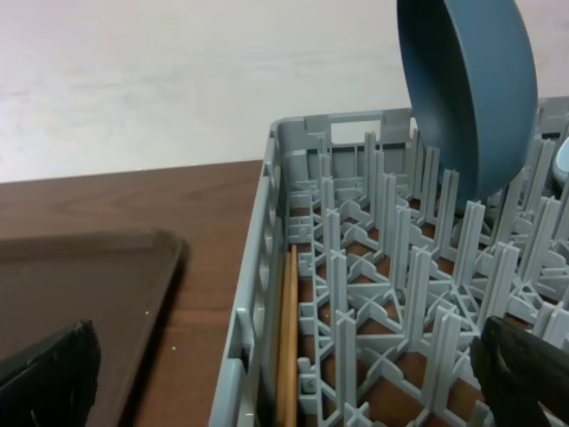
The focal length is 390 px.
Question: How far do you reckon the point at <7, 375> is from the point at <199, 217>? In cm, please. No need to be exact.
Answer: I'd say 42cm.

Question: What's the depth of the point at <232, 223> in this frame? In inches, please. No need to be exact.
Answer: Approximately 18in.

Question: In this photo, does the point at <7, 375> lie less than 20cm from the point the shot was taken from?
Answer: yep

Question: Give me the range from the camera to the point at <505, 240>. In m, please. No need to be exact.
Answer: The depth is 0.35m.

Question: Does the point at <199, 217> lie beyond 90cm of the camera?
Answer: nope

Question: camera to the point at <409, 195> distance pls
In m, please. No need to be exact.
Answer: Estimated at 0.45m.

